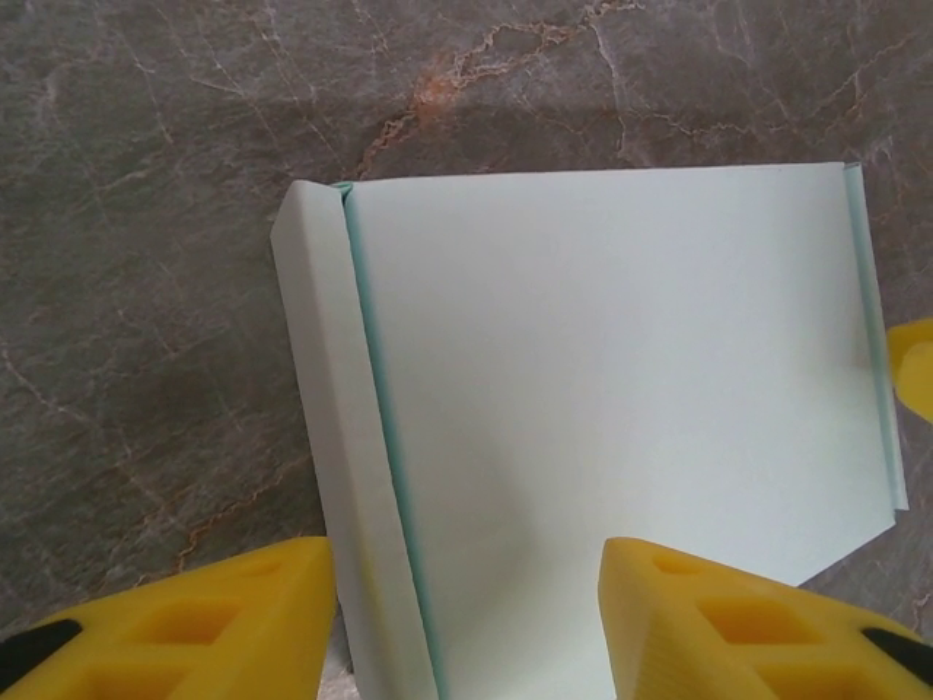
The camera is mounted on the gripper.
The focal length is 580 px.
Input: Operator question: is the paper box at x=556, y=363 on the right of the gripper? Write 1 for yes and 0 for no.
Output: 1
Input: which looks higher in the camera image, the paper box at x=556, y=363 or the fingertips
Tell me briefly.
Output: In the camera image, the paper box at x=556, y=363 appears higher than the fingertips.
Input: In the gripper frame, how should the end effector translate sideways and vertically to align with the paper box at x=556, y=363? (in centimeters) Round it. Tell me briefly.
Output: You'd move 2 cm right and 2 cm up.
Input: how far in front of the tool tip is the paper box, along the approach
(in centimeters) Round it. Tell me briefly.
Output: About 3 cm, forward only.
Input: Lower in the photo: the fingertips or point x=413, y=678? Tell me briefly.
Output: In the photo, point x=413, y=678 appears lower than the fingertips.
